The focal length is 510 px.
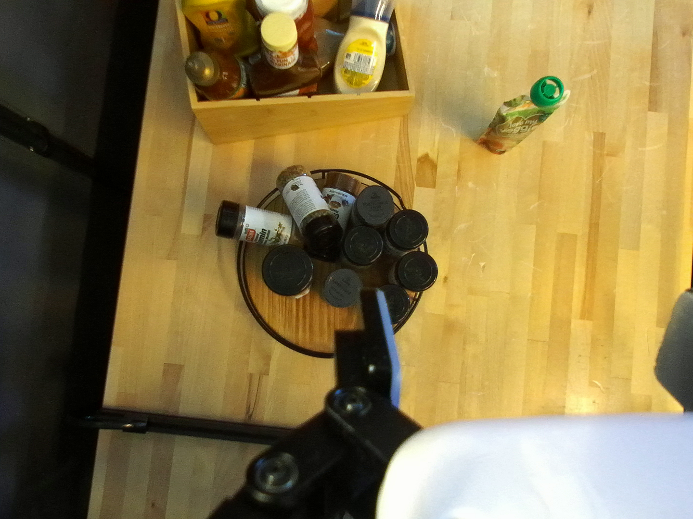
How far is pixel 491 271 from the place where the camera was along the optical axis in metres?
0.693

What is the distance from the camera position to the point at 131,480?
0.642m

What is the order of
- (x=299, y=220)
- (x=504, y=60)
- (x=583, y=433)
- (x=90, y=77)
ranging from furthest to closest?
(x=90, y=77), (x=504, y=60), (x=299, y=220), (x=583, y=433)

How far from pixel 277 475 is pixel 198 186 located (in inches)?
25.07

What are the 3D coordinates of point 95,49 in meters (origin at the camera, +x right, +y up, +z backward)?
(-0.426, 0.356, -0.840)

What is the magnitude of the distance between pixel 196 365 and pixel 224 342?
4.8 centimetres

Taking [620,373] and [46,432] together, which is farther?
[46,432]

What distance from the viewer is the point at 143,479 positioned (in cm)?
64.3

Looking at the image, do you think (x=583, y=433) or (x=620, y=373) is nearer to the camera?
(x=583, y=433)

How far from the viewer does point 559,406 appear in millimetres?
680

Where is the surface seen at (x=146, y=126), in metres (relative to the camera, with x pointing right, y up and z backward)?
(-0.277, 0.185, -0.687)

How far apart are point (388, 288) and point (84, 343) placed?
601mm

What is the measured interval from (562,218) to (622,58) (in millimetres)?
243

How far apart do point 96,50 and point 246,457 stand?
0.712m

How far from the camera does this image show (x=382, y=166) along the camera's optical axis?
69.9 centimetres

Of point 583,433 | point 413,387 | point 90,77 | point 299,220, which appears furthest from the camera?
point 90,77

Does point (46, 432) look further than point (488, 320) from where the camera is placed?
Yes

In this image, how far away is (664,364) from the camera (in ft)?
0.505

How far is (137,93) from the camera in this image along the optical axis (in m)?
0.935

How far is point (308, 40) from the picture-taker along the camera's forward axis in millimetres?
584

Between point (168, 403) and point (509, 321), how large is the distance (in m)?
0.467

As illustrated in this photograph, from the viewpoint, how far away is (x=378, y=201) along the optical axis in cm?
55.5

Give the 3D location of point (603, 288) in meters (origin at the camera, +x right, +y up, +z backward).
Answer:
(0.343, -0.040, -0.699)
